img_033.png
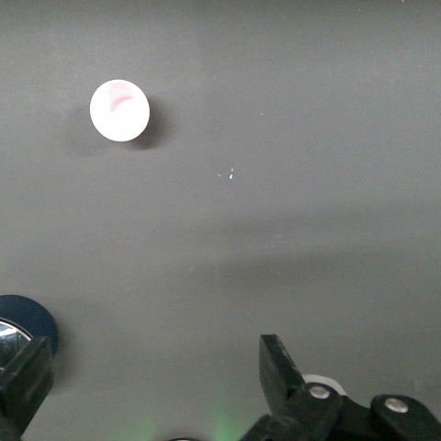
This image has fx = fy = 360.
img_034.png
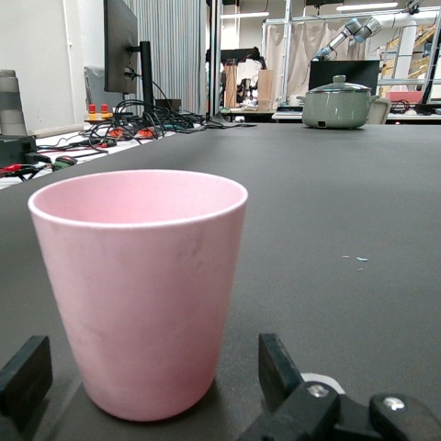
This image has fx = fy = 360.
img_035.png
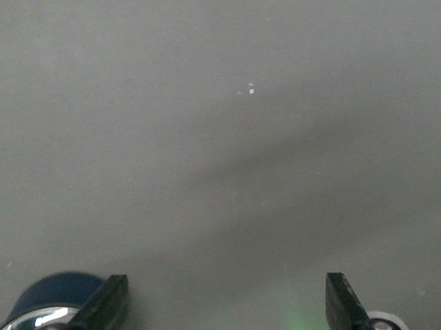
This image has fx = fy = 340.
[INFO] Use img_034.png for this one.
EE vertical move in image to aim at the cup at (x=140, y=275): up
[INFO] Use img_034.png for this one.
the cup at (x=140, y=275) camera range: 99 mm
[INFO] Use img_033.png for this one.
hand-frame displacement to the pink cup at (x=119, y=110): left: 75 mm, then up: 192 mm, then forward: 356 mm
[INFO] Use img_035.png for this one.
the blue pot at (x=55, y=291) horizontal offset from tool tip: left: 275 mm
